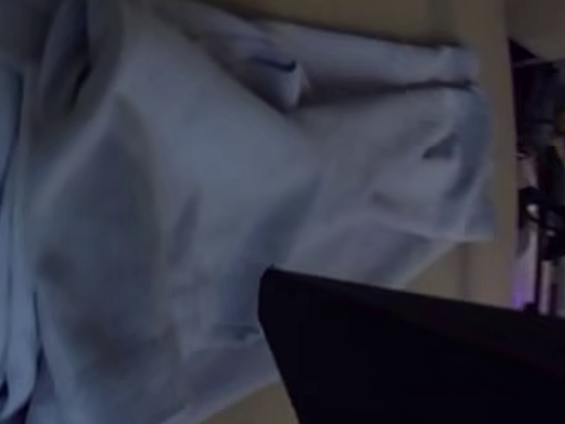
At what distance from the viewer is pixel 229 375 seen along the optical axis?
304 mm

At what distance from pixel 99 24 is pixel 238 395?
212 millimetres

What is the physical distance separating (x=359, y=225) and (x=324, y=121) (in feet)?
0.291

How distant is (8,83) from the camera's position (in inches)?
6.37

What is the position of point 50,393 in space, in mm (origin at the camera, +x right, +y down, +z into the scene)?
(-62, 53, 164)

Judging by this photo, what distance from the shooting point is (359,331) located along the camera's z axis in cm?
8.4

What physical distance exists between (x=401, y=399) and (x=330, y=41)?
33.0 cm

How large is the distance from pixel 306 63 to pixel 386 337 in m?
0.294

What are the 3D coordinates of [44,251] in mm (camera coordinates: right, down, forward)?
(-60, 11, 155)

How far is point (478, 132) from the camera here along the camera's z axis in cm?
59.6

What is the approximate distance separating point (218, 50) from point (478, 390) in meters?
0.204

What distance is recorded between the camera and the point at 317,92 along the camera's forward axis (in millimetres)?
368

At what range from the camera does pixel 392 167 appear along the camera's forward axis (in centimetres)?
44.4

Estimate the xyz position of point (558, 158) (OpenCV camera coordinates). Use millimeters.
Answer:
(978, -146, 2049)

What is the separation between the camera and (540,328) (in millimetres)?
68

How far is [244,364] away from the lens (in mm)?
313

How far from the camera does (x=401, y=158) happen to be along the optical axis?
1.504 feet

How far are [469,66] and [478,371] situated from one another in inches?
24.39
